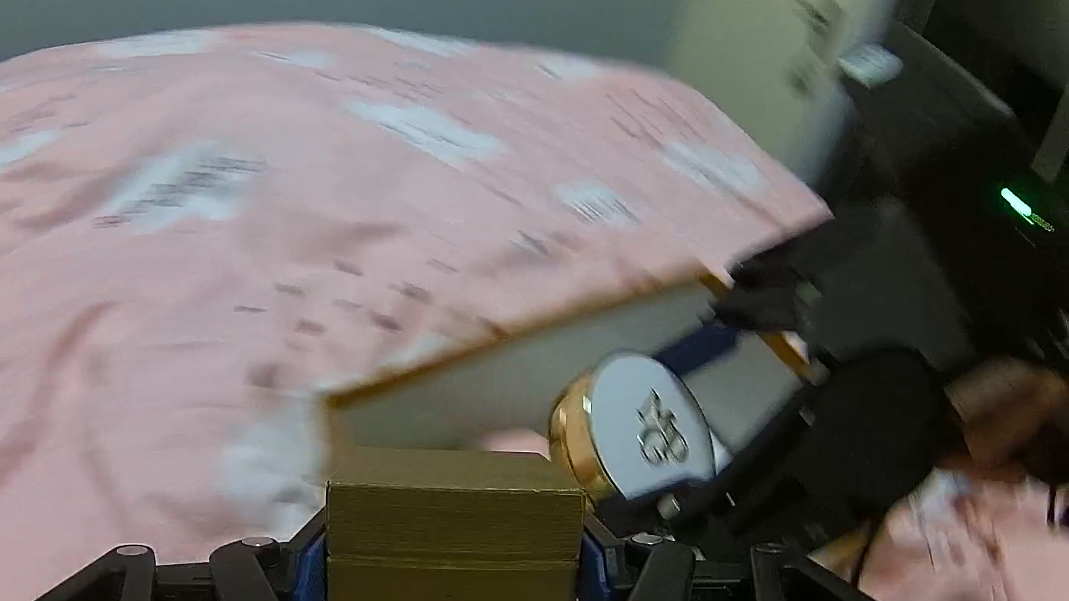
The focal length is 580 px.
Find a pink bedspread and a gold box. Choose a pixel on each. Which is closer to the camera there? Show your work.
Pink bedspread: at (147, 297), depth ≈ 40.4 cm
Gold box: at (450, 551), depth ≈ 11.6 cm
Depths: 11.6 < 40.4
Closer: gold box
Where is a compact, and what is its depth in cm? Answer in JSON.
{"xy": [646, 432], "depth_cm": 19.8}
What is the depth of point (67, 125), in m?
0.525
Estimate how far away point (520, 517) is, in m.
0.116
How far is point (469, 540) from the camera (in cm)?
11.6
